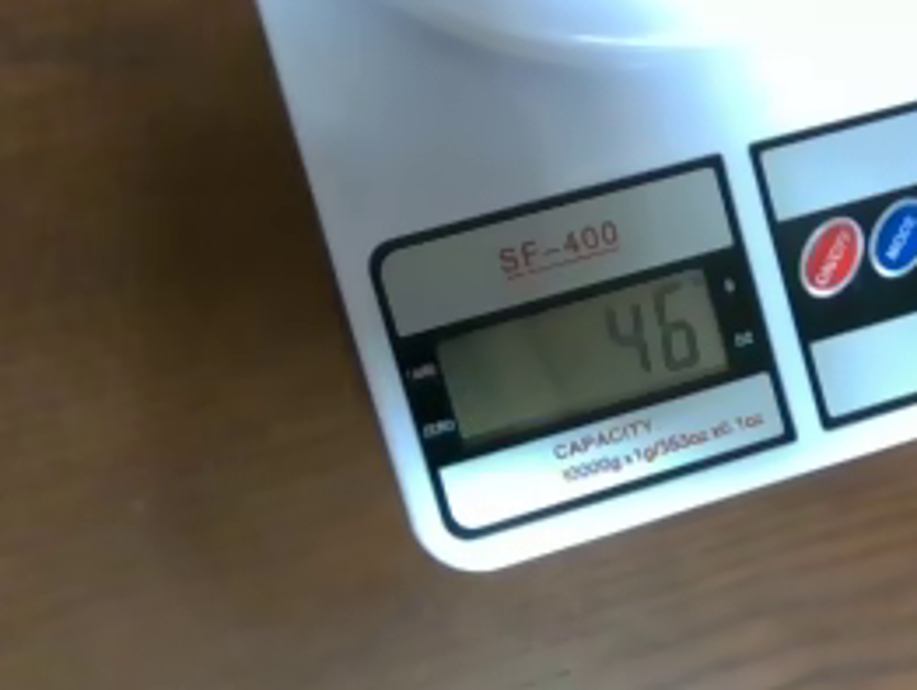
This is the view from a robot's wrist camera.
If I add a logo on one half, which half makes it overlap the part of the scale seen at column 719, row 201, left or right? right
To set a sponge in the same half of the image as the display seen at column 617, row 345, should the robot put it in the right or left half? right
